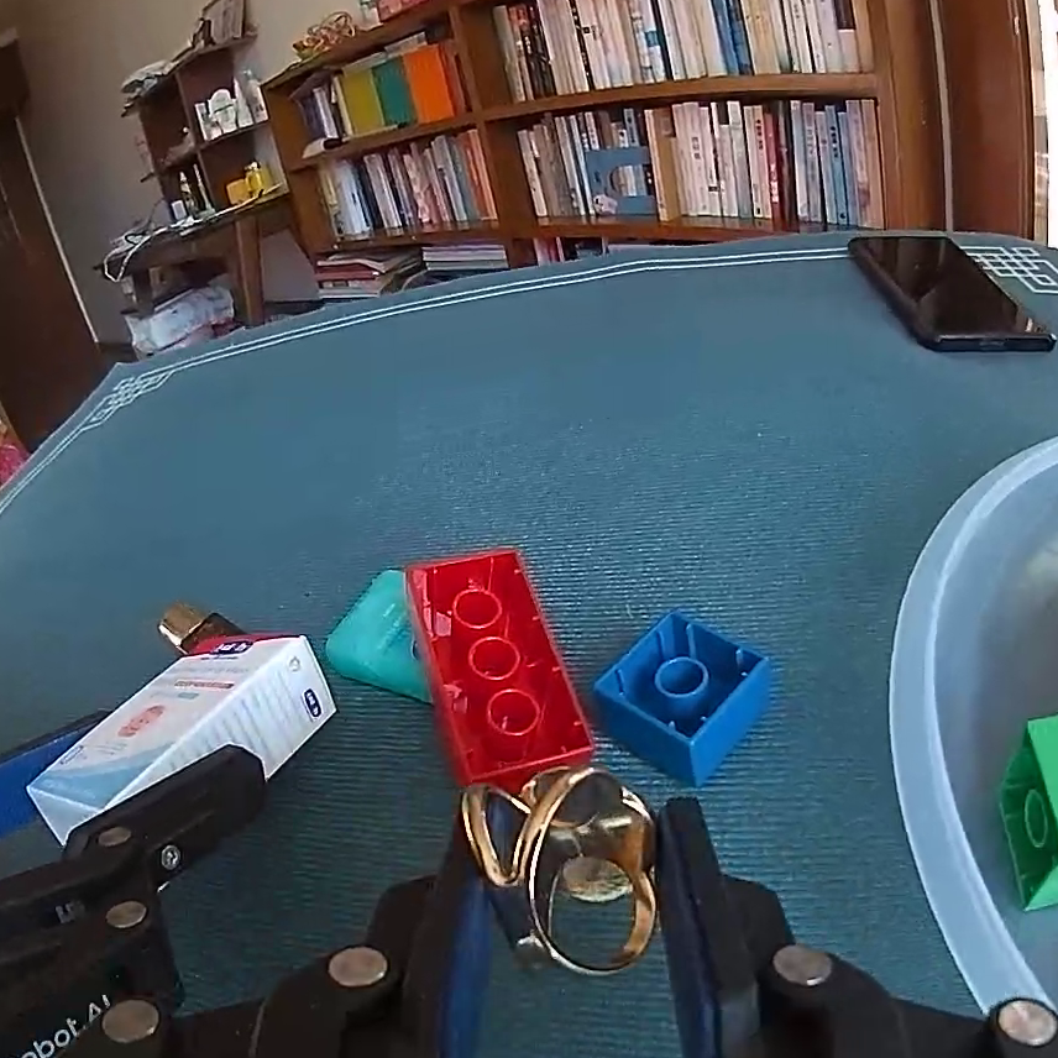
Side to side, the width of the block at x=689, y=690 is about 3.5 cm.
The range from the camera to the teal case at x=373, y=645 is 21.9 cm.
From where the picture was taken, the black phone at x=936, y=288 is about 35.8 cm away.
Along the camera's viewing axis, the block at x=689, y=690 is 18.6 cm out.
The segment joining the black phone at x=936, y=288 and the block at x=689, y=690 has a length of 31.8 cm.
